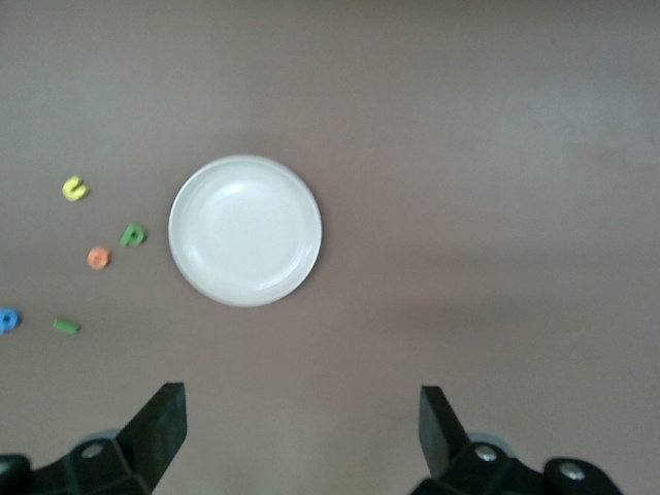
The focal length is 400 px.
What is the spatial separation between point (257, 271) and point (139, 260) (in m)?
0.163

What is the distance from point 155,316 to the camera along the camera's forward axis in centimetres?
56.8

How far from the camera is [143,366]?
0.582 m

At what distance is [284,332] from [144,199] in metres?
0.266

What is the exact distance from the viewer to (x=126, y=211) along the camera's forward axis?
0.537 m

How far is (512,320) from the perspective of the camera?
1.950 ft

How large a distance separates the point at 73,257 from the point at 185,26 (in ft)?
1.119

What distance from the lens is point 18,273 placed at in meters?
0.545

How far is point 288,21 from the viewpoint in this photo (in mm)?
500

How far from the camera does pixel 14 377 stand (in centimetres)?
57.5

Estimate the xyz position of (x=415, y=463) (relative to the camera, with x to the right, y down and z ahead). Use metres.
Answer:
(0.132, 0.343, 0.634)

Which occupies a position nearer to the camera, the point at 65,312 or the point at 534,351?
the point at 65,312

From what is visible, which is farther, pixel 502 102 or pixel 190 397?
pixel 190 397

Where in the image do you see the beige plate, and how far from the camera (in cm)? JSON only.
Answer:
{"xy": [246, 231], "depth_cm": 54.7}

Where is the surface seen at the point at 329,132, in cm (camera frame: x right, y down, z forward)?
(-0.4, -15.5, 53.0)

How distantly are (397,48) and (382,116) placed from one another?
0.086 metres

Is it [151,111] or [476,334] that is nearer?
[151,111]

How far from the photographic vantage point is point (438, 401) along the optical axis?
132 mm
